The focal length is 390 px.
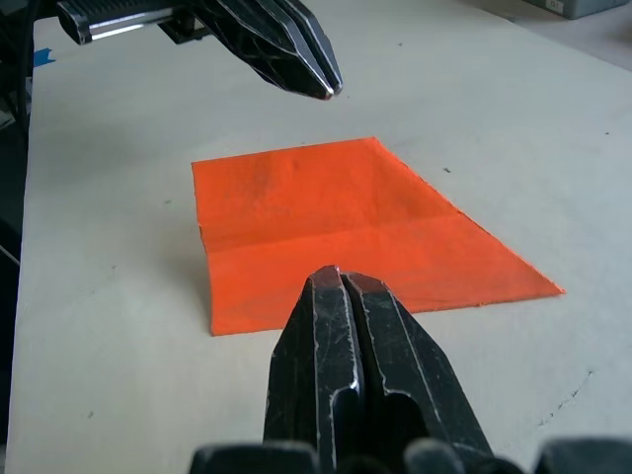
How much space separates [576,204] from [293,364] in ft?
0.62

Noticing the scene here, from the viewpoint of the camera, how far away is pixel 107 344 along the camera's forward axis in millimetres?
161

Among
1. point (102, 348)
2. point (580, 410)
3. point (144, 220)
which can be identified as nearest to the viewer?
point (580, 410)

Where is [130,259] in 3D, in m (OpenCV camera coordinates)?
(-0.091, 0.012, 0.190)

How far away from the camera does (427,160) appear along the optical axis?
215 millimetres

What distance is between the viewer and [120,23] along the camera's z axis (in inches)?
6.03

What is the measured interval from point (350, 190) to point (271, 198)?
0.04 metres

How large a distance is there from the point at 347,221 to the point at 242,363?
0.08 m

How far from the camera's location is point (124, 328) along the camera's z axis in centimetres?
16.5

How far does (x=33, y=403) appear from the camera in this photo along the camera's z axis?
147 mm

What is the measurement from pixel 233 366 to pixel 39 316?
0.328ft

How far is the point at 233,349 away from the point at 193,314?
0.03m

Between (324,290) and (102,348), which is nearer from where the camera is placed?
(324,290)

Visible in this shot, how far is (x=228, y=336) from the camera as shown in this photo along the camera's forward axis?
0.16 meters

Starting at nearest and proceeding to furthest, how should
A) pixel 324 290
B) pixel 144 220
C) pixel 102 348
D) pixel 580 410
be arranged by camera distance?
pixel 324 290, pixel 580 410, pixel 102 348, pixel 144 220

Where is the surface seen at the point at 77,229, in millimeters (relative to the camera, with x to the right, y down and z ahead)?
(-131, -3, 210)

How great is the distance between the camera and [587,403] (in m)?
0.13

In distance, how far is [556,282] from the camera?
163 mm

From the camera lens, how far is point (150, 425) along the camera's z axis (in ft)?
0.45

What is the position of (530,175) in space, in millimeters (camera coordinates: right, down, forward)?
(116, -33, 207)

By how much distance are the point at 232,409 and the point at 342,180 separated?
110 mm

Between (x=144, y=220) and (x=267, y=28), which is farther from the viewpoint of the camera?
(x=144, y=220)
